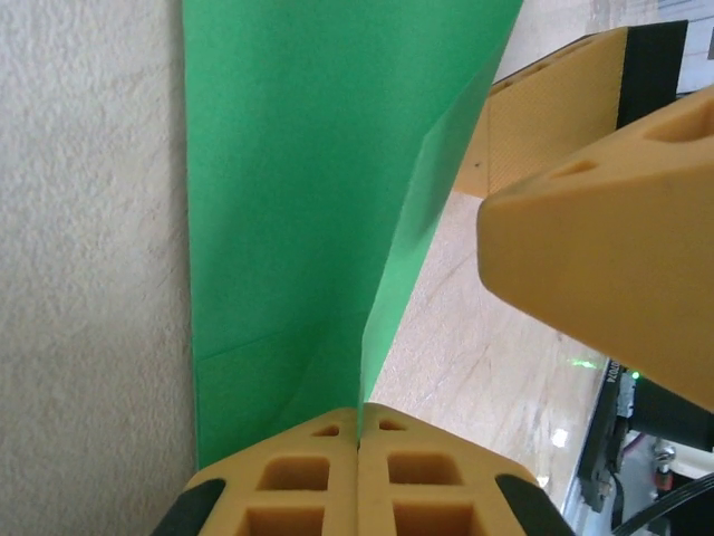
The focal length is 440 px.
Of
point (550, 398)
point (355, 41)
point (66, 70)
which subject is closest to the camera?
point (66, 70)

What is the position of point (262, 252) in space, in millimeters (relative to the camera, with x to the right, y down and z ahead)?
(-18, -2, 88)

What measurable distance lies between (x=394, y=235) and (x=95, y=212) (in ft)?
0.215

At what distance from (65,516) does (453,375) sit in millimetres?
121

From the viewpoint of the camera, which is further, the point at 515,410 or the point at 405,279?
the point at 515,410

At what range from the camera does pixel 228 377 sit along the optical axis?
0.086m

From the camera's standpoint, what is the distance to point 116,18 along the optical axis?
0.066 meters

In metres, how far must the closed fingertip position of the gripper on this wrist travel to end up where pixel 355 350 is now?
0.020

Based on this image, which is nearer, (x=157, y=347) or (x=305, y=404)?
(x=157, y=347)

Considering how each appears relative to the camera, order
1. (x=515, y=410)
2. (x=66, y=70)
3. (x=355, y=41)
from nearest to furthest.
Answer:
(x=66, y=70) < (x=355, y=41) < (x=515, y=410)

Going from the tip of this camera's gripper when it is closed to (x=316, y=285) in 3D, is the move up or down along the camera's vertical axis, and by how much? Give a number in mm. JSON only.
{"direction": "up", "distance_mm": 30}

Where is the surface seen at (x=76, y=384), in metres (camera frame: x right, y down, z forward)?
(-0.042, 0.018, 0.066)

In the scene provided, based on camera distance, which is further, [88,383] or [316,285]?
[316,285]

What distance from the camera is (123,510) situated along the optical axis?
2.88 inches

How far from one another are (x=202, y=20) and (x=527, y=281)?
69mm

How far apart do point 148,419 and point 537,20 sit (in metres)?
0.208

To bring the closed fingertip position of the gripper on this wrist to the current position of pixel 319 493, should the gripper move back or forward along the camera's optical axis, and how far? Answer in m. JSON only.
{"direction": "back", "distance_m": 0.034}

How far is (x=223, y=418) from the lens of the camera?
3.35 inches

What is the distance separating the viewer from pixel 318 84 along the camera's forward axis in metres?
0.092

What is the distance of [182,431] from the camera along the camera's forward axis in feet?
0.262

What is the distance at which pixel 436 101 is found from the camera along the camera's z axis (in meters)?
0.111

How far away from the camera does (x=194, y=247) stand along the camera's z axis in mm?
78

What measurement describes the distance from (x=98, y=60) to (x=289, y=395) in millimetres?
72

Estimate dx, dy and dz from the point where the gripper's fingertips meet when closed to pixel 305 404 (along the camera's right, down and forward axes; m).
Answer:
(-0.012, -0.002, 0.007)

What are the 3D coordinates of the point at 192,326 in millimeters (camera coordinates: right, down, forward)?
(-29, 11, 80)

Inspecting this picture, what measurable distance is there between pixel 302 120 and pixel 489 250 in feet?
0.158

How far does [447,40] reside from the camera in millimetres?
110
